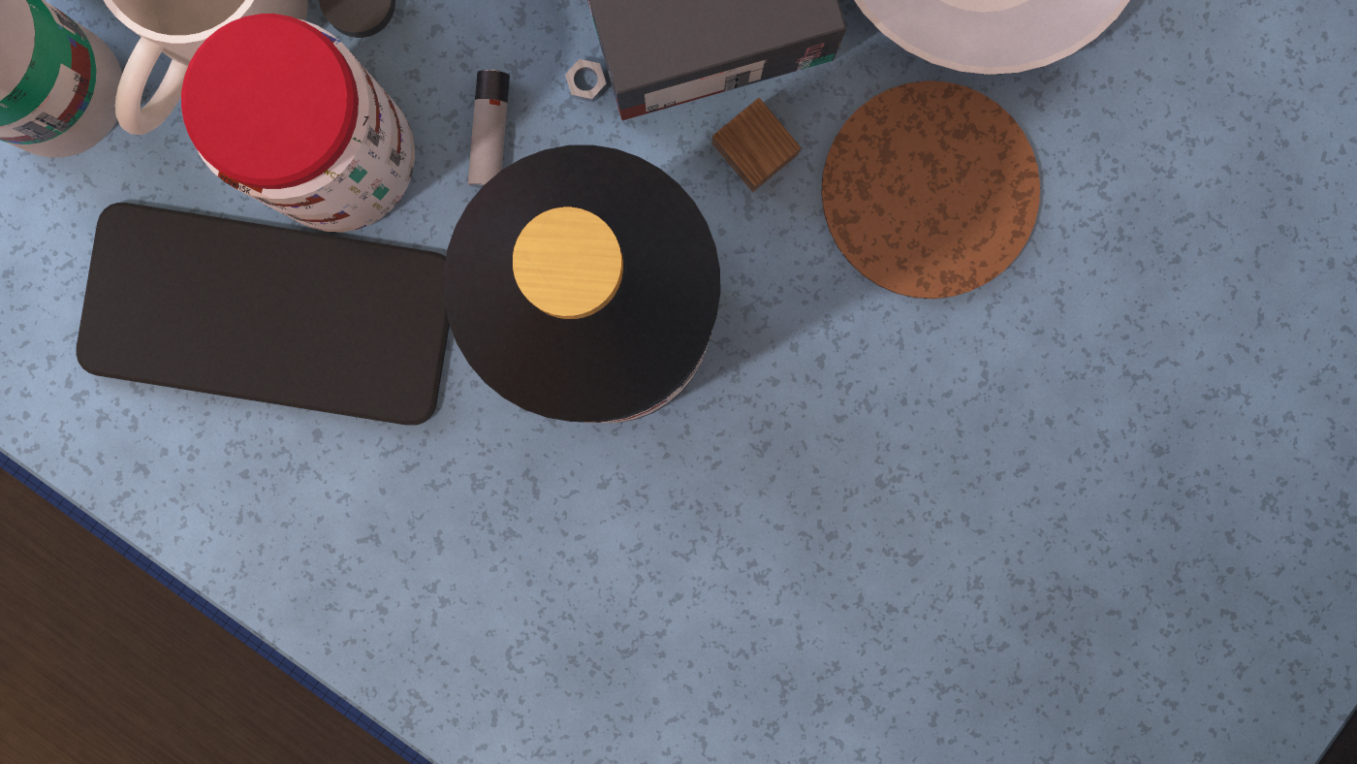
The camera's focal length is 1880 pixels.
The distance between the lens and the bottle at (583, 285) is 0.52 meters.
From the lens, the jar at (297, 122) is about 0.68 meters away.
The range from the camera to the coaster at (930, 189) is 0.82 meters.
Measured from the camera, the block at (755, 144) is 0.81 meters away.
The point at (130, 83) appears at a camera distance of 0.76 meters.
